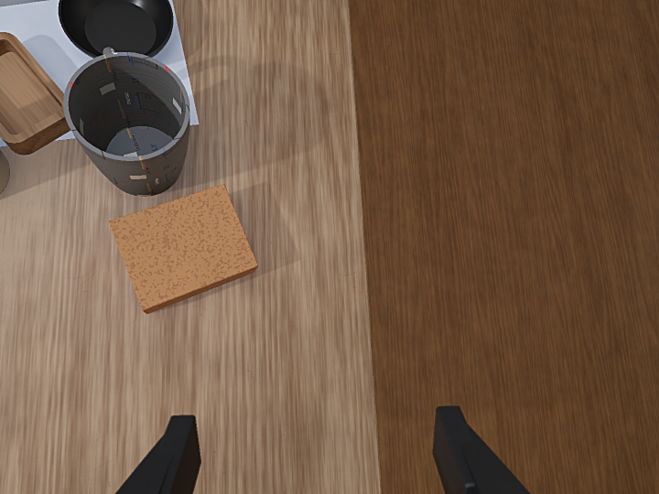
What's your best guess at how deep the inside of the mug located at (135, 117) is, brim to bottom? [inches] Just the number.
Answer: 4.3
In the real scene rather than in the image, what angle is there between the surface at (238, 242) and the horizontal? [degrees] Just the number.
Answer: 0
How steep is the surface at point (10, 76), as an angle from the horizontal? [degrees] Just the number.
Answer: 0
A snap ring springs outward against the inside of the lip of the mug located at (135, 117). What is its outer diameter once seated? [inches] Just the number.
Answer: 3.4
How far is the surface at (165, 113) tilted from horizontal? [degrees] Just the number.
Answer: 84
